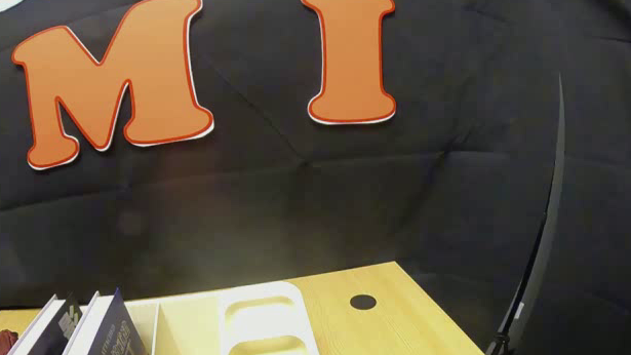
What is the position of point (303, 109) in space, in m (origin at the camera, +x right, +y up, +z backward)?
(-0.018, 0.128, -0.533)

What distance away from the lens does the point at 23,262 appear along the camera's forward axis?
1.624 feet

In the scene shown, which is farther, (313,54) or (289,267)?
(289,267)

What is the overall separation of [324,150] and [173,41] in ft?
1.067

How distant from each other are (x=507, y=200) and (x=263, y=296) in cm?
58.8

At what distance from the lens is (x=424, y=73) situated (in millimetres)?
553

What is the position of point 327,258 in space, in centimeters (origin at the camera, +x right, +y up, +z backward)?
(2.8, -19.1, -67.6)

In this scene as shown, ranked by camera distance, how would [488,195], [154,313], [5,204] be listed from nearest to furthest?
[154,313] → [5,204] → [488,195]

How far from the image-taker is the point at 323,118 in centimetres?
54.6

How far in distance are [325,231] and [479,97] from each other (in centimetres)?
44.5

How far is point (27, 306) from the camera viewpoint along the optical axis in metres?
0.525

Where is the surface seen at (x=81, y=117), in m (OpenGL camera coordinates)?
(-0.373, 0.138, -0.440)

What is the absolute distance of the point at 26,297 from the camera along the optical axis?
0.518m

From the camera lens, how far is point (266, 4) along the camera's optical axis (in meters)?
0.454

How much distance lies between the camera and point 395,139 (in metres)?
0.594

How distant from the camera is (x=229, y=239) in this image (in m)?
0.598

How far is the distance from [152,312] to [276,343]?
17.5 centimetres

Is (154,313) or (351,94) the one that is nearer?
(154,313)

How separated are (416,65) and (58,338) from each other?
0.695m

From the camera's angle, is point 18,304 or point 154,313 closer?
point 154,313

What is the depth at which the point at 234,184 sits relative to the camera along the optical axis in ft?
1.828

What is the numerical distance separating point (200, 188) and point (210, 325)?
0.875 feet

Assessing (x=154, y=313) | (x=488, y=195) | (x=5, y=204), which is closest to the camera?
(x=154, y=313)
